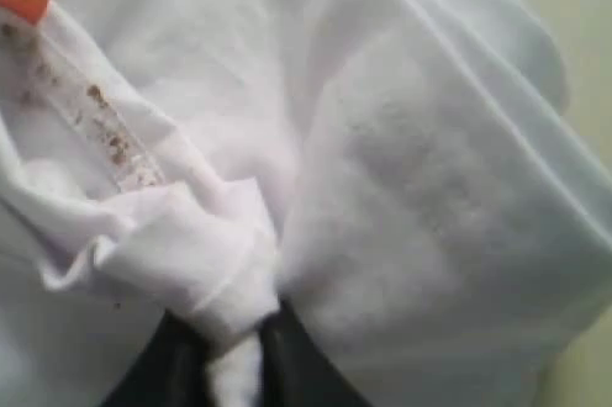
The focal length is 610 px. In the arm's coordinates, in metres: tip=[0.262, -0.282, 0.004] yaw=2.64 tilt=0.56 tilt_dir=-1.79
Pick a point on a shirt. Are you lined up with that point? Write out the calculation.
Shirt: pixel (200, 250)
Going straight down, the gripper lands at: (230, 349)
Gap right in the picture ≈ -0.003 m
Gap up in the picture ≈ 0.018 m
Picture right, in the arm's axes = (cos(yaw), sin(yaw)) = (cos(2.64), sin(2.64)) = (-0.877, 0.481)
Picture up, in the arm's axes = (-sin(yaw), cos(yaw)) = (-0.481, -0.877)
Move = gap right × picture right + gap up × picture up = -0.003 × (-0.877, 0.481) + 0.018 × (-0.481, -0.877) = (-0.006, -0.017) m
New position = tip + move = (0.262, -0.282) + (-0.006, -0.017) = (0.256, -0.299) m
Length of the move = √((-0.006)² + (-0.017)²) = 0.018 m
Lined up (within 0.02 m)? 0.018 < 0.02, so yes
